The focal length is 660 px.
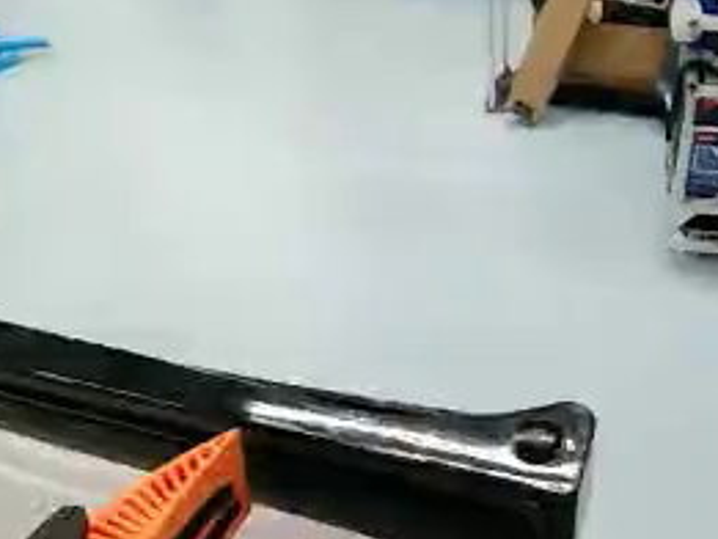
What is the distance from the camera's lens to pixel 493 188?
193.7 cm

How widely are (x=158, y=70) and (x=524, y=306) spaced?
91.48 inches

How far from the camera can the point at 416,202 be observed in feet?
6.287

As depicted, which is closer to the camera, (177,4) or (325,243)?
(325,243)

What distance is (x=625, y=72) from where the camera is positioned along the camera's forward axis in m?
2.194

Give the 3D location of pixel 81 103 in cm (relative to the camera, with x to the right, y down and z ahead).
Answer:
(-105.8, -64.8, 290.1)

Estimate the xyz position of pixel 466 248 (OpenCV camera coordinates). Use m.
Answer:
(0.278, -0.053, 1.677)

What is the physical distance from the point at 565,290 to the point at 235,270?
0.810m

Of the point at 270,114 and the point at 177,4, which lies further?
the point at 177,4

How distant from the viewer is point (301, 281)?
1639 mm

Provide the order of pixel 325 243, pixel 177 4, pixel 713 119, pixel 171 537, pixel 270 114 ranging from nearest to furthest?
pixel 171 537 < pixel 713 119 < pixel 325 243 < pixel 270 114 < pixel 177 4

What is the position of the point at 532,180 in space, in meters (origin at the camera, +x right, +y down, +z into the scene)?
(0.527, -0.273, 1.954)

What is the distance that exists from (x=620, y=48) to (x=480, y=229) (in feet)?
3.128

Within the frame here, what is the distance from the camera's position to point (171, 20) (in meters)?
3.866

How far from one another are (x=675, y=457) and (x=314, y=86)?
218.7 cm

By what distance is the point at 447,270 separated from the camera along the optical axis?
5.289 ft

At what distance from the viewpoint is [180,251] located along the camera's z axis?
182.7 cm

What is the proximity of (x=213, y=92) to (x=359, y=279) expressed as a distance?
156.1cm

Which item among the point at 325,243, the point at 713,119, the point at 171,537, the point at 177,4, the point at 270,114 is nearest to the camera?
the point at 171,537

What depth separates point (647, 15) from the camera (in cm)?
210.1

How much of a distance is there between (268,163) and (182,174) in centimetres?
25.9

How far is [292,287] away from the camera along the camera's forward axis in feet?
5.325
